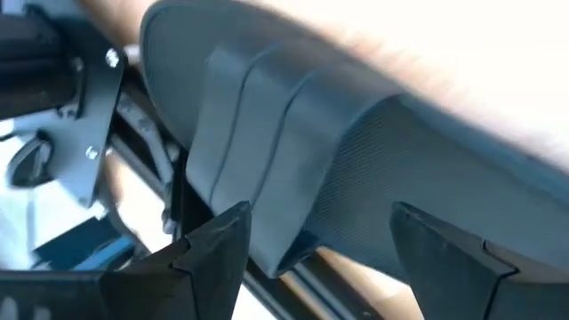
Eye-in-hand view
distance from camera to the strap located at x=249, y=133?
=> 124 millimetres
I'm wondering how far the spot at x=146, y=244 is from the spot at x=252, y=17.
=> 253 millimetres
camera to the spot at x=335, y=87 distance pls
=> 103 millimetres
